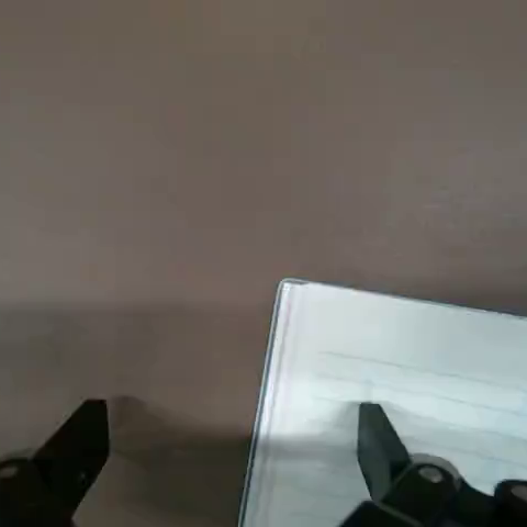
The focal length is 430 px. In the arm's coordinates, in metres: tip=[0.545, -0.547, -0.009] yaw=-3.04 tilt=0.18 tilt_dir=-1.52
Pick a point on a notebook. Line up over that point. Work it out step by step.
Notebook: at (499, 394)
Going straight down, the gripper lands at: (235, 407)
Gap right in the picture ~ 0.088 m
Gap up in the picture ~ 0.008 m
Picture right, in the arm's axes = (cos(yaw), sin(yaw)) = (cos(-3.04), sin(-3.04)) = (-0.995, -0.101)
Picture up, in the arm's axes = (-sin(yaw), cos(yaw)) = (0.101, -0.995)
Move = gap right * picture right + gap up * picture up = 0.088 * (-0.995, -0.101) + 0.008 * (0.101, -0.995) = (-0.087, -0.017) m
New position = tip + move = (0.545, -0.547) + (-0.087, -0.017) = (0.458, -0.564) m
Length of the move = sqrt((-0.087)**2 + (-0.017)**2) = 0.089 m
Already lined up (within 0.02 m)? 0.089 >= 0.02, so no
